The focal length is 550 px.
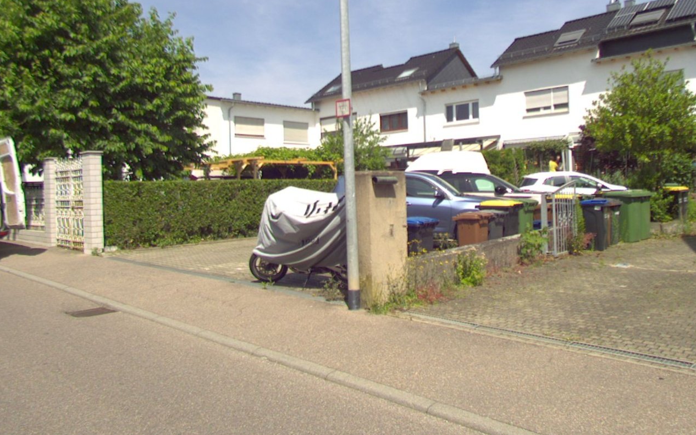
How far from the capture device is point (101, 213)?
12.6m

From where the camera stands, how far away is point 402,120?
1383 inches

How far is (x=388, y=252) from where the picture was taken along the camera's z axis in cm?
662

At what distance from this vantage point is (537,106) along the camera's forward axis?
2836 centimetres

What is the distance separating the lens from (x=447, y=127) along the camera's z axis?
1270 inches

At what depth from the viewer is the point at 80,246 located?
514 inches

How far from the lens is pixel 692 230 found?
12.7 metres

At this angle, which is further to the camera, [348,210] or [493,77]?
[493,77]

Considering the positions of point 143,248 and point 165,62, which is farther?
point 165,62

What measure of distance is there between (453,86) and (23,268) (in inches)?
996

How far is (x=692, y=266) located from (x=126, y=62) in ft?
47.2

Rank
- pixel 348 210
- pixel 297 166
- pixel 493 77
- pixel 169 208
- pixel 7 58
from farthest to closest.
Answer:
pixel 493 77 → pixel 297 166 → pixel 7 58 → pixel 169 208 → pixel 348 210

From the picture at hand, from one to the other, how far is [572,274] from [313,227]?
3.79 metres

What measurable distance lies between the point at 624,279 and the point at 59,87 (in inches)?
587

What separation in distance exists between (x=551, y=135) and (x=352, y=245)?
907 inches

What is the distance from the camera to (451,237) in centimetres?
814

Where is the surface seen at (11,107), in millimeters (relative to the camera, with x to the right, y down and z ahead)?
(-9198, -2937, 15033)

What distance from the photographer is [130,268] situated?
10058mm

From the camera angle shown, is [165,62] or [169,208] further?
[165,62]

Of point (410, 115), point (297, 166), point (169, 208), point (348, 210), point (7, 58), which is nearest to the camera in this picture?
point (348, 210)

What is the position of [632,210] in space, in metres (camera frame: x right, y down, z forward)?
(5.94, -0.14, 11.34)

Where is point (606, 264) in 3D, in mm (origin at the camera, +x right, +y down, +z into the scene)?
(4040, 712, 8535)

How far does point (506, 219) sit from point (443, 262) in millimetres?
2569
